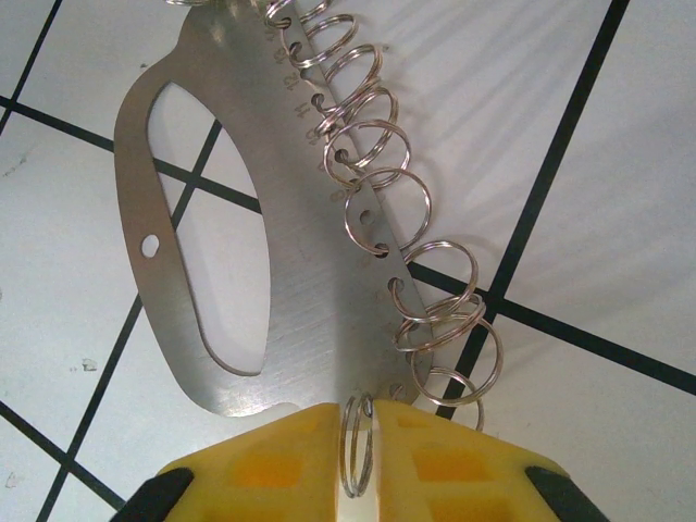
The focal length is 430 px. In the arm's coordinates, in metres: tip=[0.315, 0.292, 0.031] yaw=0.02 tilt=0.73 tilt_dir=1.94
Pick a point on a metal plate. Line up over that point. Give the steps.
Metal plate: at (313, 280)
Where the gripper would land: (376, 414)
Error right in the image ~ -0.016 m
Error up in the image ~ 0.036 m
Image right, in the arm's axes = (cos(yaw), sin(yaw)) = (cos(0.02), sin(0.02)) = (1.000, 0.020)
Image up, in the arm's axes = (-sin(yaw), cos(yaw)) = (-0.020, 1.000)
Move = error right * image right + error up * image up = -0.016 * (1.000, 0.020) + 0.036 * (-0.020, 1.000) = (-0.017, 0.036) m
New position = tip + move = (0.315, 0.292) + (-0.017, 0.036) = (0.298, 0.328) m
Length of the move = sqrt((-0.017)**2 + 0.036**2) = 0.040 m
Lined up already (within 0.02 m)? 0.040 >= 0.02, so no
